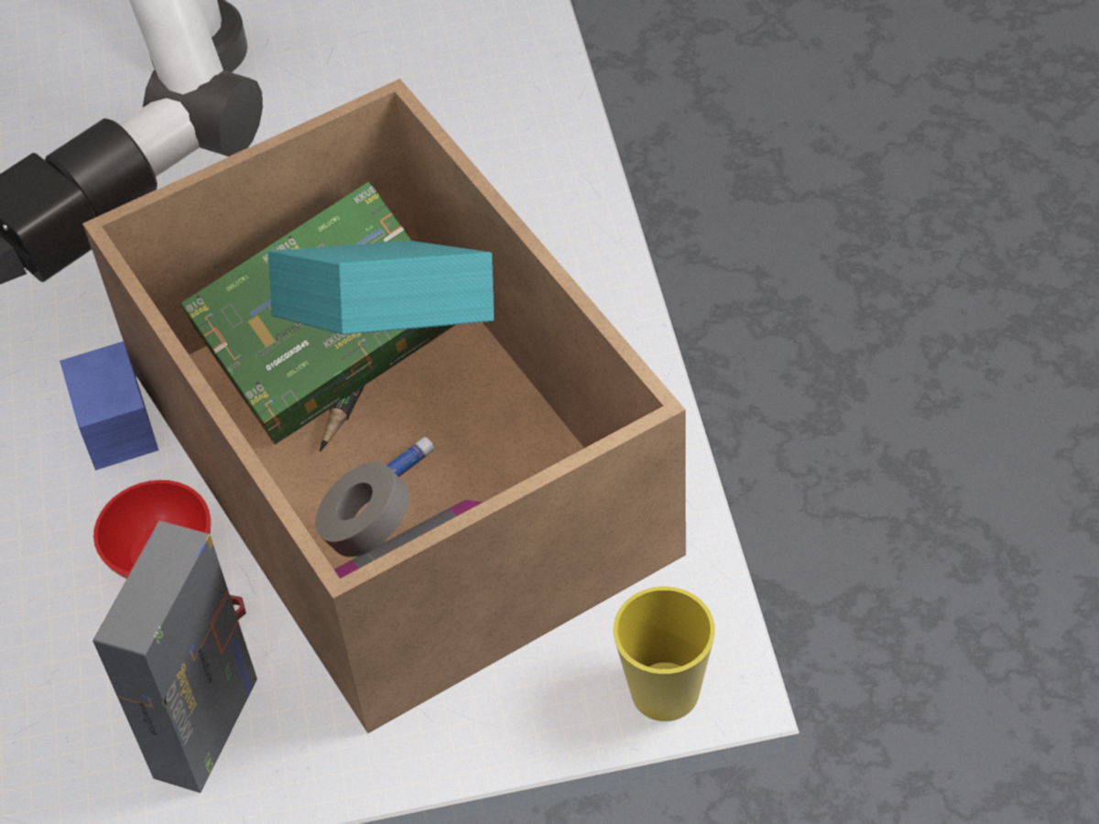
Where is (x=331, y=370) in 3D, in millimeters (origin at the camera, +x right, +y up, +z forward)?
(-158, 30, 1482)

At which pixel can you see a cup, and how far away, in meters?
(664, 643), 1.387 meters

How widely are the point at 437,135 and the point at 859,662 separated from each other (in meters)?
0.980

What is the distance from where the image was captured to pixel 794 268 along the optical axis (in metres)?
2.595

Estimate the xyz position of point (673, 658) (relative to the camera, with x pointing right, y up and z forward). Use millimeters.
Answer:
(85, -169, 1398)

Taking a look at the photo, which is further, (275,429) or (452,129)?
(452,129)

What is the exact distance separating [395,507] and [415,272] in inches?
6.51

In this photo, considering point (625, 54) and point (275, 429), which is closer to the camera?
point (275, 429)

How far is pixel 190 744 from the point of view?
132.6 centimetres

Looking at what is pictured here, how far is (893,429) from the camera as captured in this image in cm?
243.0

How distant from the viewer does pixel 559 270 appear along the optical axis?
140.6 cm

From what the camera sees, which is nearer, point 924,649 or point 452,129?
point 452,129

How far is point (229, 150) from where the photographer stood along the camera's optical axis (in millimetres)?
1613

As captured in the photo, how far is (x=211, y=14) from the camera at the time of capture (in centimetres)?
176.0

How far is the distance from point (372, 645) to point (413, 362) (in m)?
0.327

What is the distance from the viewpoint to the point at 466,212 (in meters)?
1.507

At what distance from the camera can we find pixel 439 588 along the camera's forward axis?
1.310m

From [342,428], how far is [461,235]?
171mm
